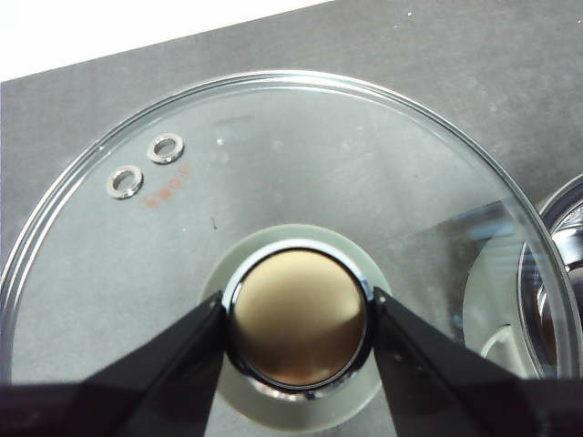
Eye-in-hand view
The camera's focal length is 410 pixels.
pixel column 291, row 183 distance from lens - 0.48 metres
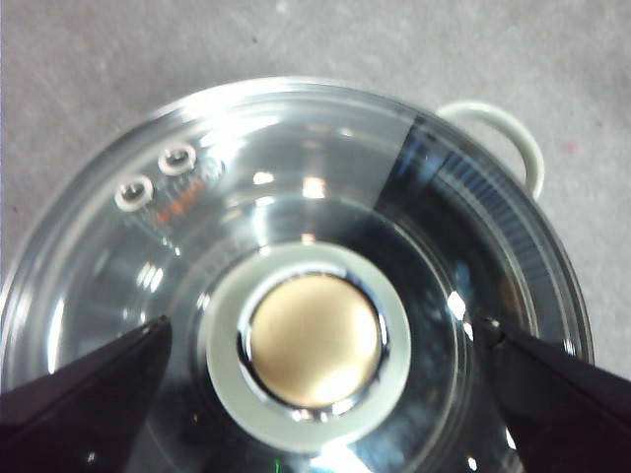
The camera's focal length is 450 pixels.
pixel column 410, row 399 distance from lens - 0.28 metres
